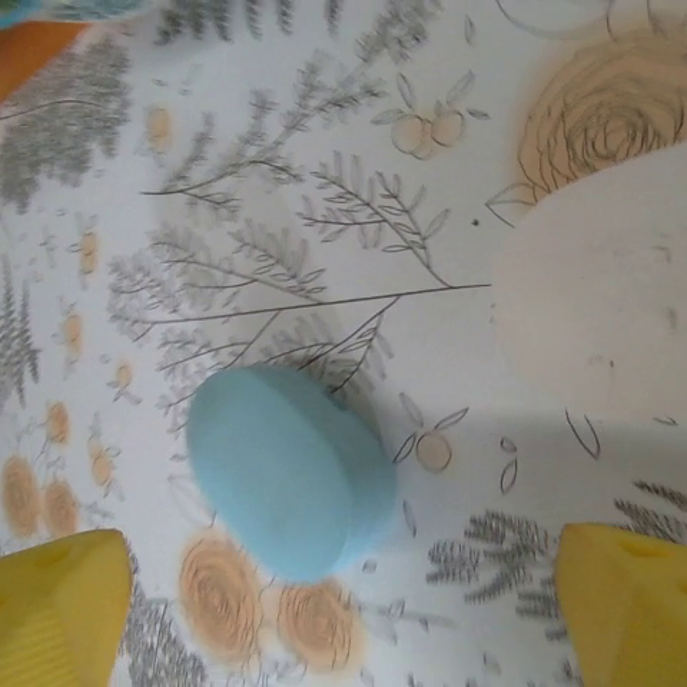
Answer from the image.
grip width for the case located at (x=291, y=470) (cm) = 5.6
